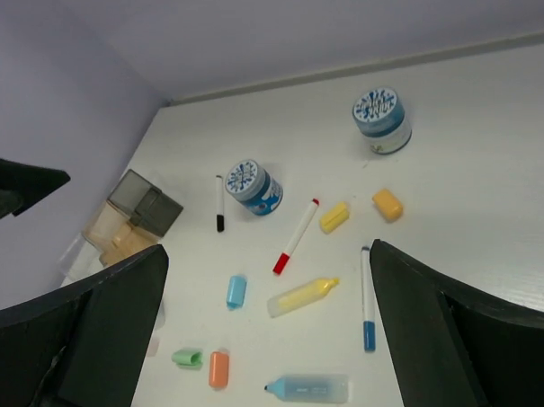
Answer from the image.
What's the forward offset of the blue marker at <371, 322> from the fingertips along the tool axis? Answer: That'd be 7.2 centimeters.
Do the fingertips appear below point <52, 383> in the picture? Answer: Nope.
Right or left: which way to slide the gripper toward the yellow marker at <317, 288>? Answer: Easy: right.
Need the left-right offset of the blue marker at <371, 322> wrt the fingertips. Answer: Estimate: 10.8 centimeters to the right.
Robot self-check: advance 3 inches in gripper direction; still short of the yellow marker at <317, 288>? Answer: yep
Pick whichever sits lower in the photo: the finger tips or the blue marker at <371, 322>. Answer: The blue marker at <371, 322> is lower in the photo.
